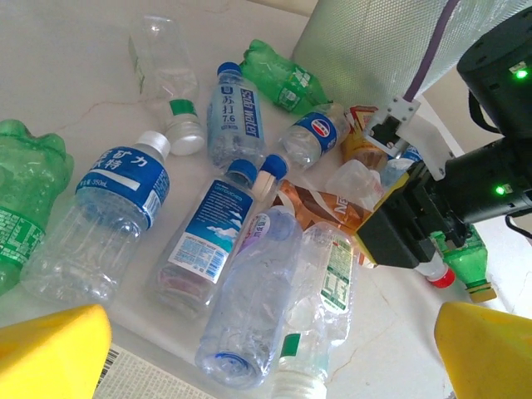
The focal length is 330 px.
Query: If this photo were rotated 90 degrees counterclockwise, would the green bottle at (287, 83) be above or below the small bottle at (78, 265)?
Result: above
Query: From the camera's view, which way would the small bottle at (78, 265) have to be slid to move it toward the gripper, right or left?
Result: right
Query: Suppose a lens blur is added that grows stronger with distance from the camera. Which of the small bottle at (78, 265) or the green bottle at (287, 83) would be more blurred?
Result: the green bottle
